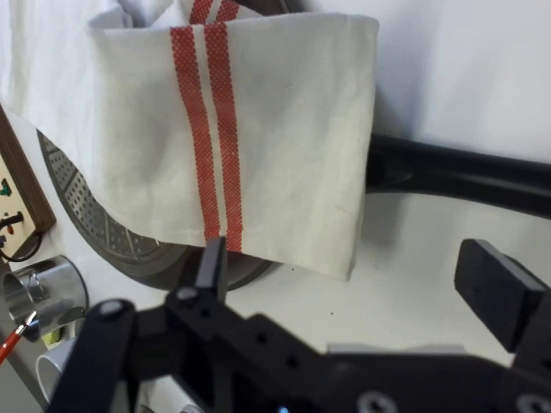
**I want to know how far the white tea towel at 255,137 is from the camera.
A. 23 cm
B. 5 cm
C. 10 cm
D. 2 cm**
A

**Camera distance of the spot at 221,265?
A. 7 cm
B. 14 cm
C. 25 cm**
B

**Find out if the spot at 391,203 is farther than 20 cm from the camera
A. No
B. Yes**
B

**Say whether the spot at 480,261 is located less than 8 cm from the camera that shot this.
A. Yes
B. No**
B

**Where along the depth axis is the spot at 47,255, counting from the camera?
A. 58 cm
B. 29 cm
C. 14 cm
D. 7 cm**
A

